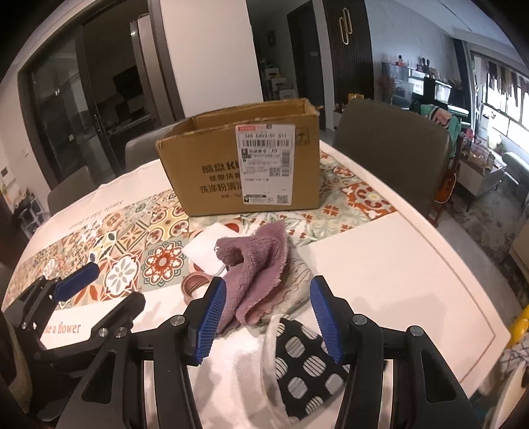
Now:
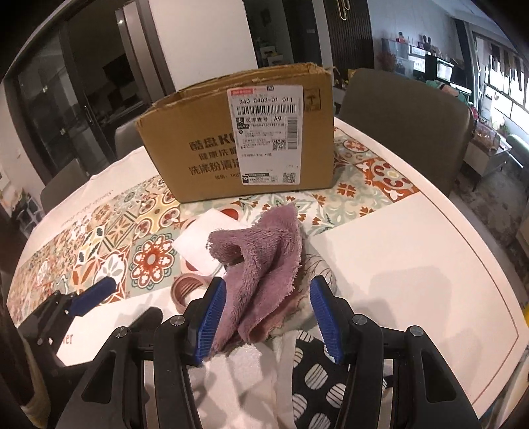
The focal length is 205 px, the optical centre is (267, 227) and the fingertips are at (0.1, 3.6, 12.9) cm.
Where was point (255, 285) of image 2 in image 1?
[251, 277]
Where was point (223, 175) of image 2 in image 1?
[228, 195]
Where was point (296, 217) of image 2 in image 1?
[285, 230]
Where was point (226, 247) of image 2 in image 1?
[230, 249]
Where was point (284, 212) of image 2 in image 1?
[276, 226]
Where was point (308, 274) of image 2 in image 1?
[292, 273]
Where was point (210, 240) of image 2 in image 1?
[217, 245]
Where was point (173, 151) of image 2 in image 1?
[187, 172]
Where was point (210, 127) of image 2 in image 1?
[220, 155]
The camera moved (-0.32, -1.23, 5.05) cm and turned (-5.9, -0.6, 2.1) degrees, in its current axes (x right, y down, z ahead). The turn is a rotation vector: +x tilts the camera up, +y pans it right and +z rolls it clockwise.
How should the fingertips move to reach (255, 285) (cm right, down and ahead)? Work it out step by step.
Same point in image 1: (251, 277)
Lens distortion: small
With the camera's turn undone = (251, 277) rotated by (5.9, 0.6, -2.1) degrees = (255, 256)
Shift in y = 256 - 285 = -29 px
Pixels from centre = 256 - 227 = 29 px
Depth = (focal length × move down - pixels from centre × move ahead) / shift = (205 × (-1.23) - 29 × 5.05) / (-29) = (-252.15 - 146.45) / (-29) = -398.6 / (-29) = 13.7 cm
Right of the camera ≈ -0.9 cm
Down from the camera ≈ 4.0 cm
Offset = (right, down, depth) - fingertips = (-0.9, 4.0, 13.7) - (0.1, 3.6, 12.9) = (-1.0, 0.4, 0.8) cm
Between the fingers? maybe
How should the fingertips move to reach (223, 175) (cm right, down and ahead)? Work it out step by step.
Same point in image 1: (228, 195)
Lens distortion: small
With the camera's turn undone = (228, 195) rotated by (5.9, 0.6, -2.1) degrees = (228, 174)
Shift in x = 228 - 223 = 5 px, too small to triangulate
Estimated depth ≈ 24.5 cm
Right of the camera ≈ -5.5 cm
Down from the camera ≈ -6.5 cm
Offset = (right, down, depth) - fingertips = (-5.5, -6.5, 24.5) - (0.1, 3.6, 12.9) = (-5.6, -10.1, 11.6) cm
Between the fingers? no
